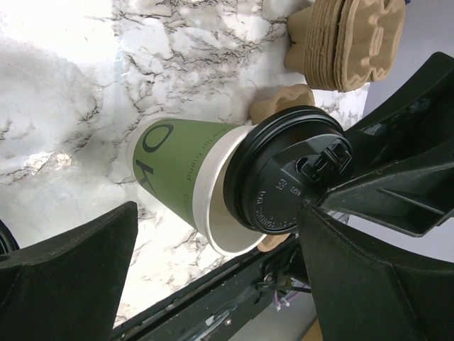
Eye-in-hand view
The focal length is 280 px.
> Can I get the width of the black lid near (295, 154)? No need to be exact.
Approx. 82 mm
> Guess how far the black lid near (295, 154) is from the lens. No need to be exact.
Approx. 149 mm
> Measure the cup near (179, 156) to the black lid near (295, 154), straight line. No need to be exact.
Approx. 68 mm
